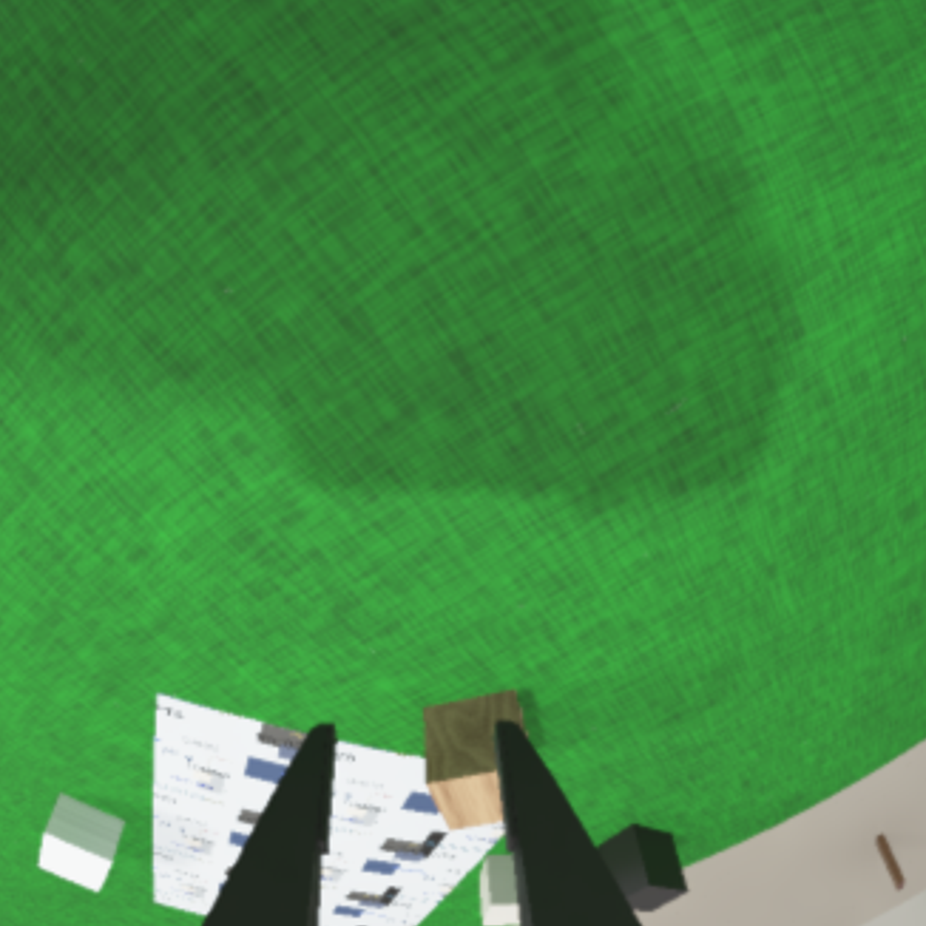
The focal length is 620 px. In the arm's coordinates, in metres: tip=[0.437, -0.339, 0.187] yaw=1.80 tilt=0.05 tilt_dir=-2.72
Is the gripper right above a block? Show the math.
Block: at (467, 756)
Where the gripper would land: (414, 486)
Gap right in the picture ≈ 0.021 m
Gap up in the picture ≈ -0.112 m
Picture right, in the arm's axes = (cos(yaw), sin(yaw)) = (cos(1.80), sin(1.80)) = (-0.227, 0.974)
Picture up, in the arm's axes = (-sin(yaw), cos(yaw)) = (-0.974, -0.227)
Move = gap right * picture right + gap up * picture up = 0.021 * (-0.227, 0.974) + (-0.112) * (-0.974, -0.227) = (0.104, 0.046) m
New position = tip + move = (0.437, -0.339) + (0.104, 0.046) = (0.541, -0.293) m
Length of the move = sqrt(0.104^2 + 0.046^2) = 0.114 m
Lined up (within 0.02 m)? 0.114 >= 0.02, so no
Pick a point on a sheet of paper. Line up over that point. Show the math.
Sheet of paper: at (370, 833)
Where the gripper would land: (414, 486)
Gap right in the picture ≈ -0.029 m
Gap up in the picture ≈ -0.238 m
Picture right, in the arm's axes = (cos(yaw), sin(yaw)) = (cos(1.80), sin(1.80)) = (-0.227, 0.974)
Picture up, in the arm's axes = (-sin(yaw), cos(yaw)) = (-0.974, -0.227)
Move = gap right * picture right + gap up * picture up = -0.029 * (-0.227, 0.974) + (-0.238) * (-0.974, -0.227) = (0.238, 0.026) m
New position = tip + move = (0.437, -0.339) + (0.238, 0.026) = (0.675, -0.313) m
Length of the move = sqrt(0.238^2 + 0.026^2) = 0.239 m
Already lined up (within 0.02 m)? 0.239 >= 0.02, so no
